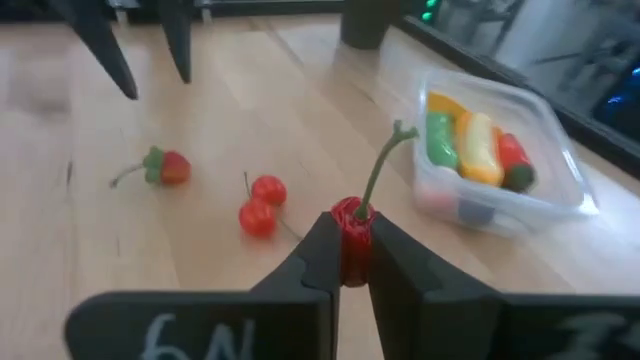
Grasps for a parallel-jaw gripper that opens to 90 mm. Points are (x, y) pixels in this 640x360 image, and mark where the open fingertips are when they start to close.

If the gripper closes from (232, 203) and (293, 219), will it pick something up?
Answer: Yes

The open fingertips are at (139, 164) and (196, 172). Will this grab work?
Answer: Yes

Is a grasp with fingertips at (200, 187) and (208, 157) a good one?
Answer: No

